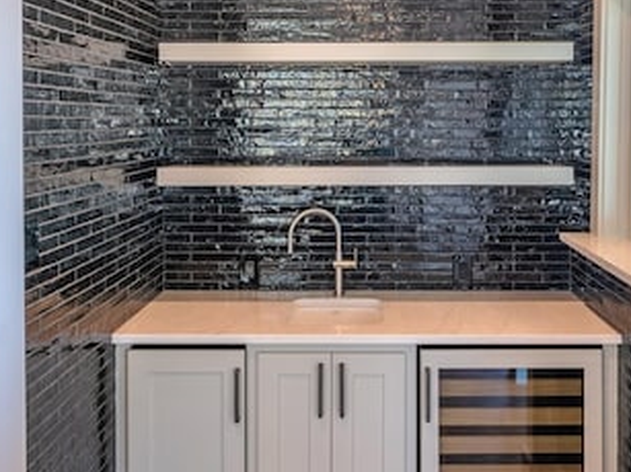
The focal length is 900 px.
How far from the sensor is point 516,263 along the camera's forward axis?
323 centimetres

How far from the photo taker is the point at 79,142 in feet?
7.69

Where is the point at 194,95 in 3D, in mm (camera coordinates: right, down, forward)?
(-433, -508, 3241)

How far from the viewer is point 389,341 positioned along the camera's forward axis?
8.72ft

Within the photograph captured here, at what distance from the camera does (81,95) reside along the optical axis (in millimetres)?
2353

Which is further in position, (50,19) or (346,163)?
(346,163)

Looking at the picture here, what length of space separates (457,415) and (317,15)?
4.80ft

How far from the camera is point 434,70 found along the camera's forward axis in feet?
10.4

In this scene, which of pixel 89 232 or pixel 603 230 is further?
pixel 603 230

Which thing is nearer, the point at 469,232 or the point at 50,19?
the point at 50,19

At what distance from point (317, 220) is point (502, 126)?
75 cm

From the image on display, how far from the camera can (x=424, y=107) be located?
3.20 meters

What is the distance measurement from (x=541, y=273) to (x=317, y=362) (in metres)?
1.01

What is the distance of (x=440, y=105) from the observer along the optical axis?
3.20 meters

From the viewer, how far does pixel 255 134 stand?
127 inches

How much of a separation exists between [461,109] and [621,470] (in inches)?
52.4

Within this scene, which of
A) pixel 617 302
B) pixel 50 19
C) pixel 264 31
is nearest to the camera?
pixel 50 19

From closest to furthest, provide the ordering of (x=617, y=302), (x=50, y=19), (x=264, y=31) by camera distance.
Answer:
(x=50, y=19) → (x=617, y=302) → (x=264, y=31)

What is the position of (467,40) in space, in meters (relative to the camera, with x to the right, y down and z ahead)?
(0.54, -0.70, 3.15)

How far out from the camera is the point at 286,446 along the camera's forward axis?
271 centimetres

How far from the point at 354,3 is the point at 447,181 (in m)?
0.72

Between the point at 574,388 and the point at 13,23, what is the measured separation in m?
1.87

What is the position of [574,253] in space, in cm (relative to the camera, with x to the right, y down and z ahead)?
(93, 6, 317)
